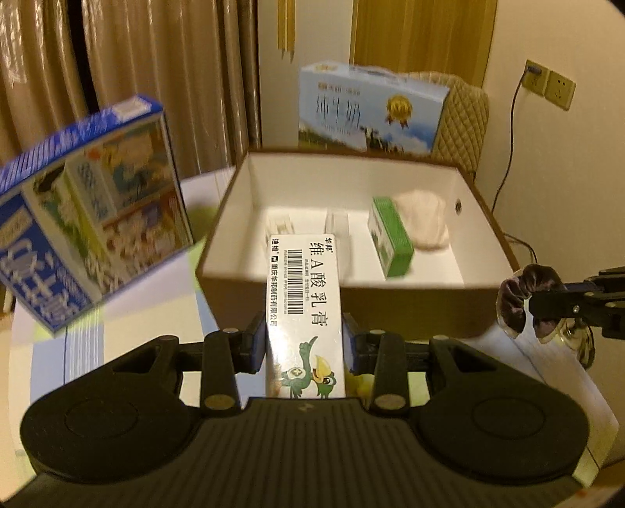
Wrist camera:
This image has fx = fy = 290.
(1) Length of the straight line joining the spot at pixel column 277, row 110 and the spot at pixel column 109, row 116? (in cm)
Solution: 93.8
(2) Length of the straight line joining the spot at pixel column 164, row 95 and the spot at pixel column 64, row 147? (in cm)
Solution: 114.1
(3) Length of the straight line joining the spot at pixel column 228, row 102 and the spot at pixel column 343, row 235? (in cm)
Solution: 110.8
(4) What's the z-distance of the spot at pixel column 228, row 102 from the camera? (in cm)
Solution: 122.7
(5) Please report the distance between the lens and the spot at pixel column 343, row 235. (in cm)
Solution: 45.2
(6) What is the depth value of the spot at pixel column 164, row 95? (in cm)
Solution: 110.0
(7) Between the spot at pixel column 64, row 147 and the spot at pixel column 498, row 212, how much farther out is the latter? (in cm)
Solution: 61.1
